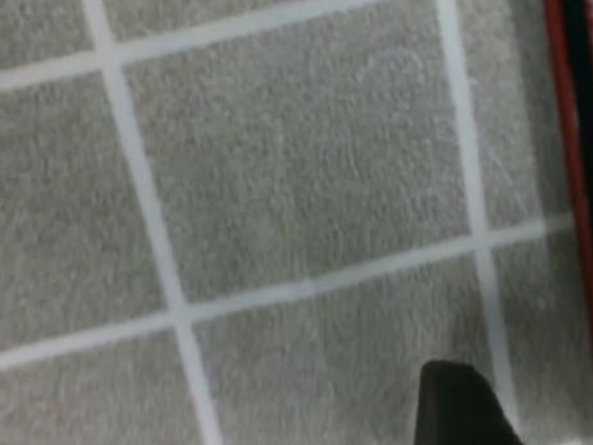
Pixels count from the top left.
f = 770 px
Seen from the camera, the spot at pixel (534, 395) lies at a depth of 13 cm.
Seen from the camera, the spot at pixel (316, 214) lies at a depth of 12 cm.
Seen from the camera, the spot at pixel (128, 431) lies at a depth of 13 cm.
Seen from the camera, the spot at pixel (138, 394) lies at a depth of 12 cm.
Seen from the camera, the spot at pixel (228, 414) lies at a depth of 13 cm.
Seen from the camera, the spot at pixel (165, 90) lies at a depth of 12 cm.
